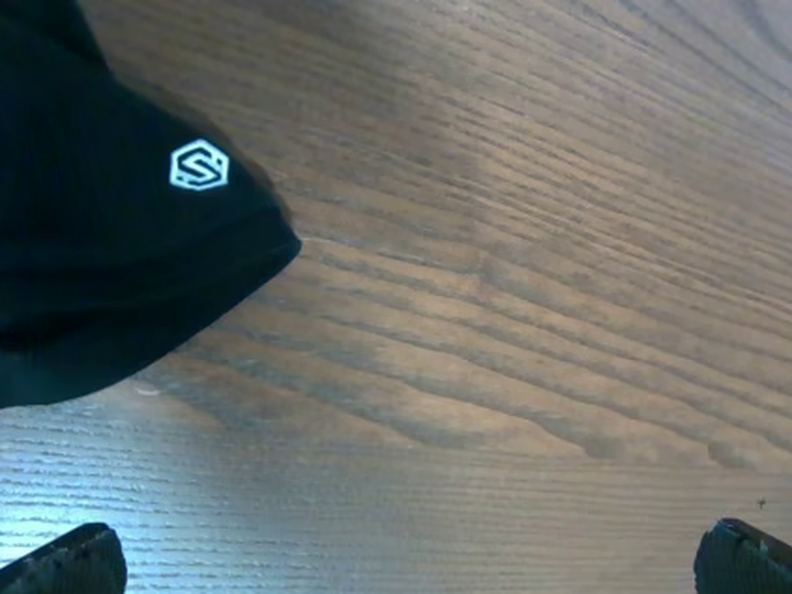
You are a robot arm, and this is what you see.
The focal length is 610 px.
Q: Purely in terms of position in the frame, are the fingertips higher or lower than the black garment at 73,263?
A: lower
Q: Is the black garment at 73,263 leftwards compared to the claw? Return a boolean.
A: true
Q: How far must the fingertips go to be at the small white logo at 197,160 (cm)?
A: 14.6
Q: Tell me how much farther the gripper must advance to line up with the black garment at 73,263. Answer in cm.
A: 9.4
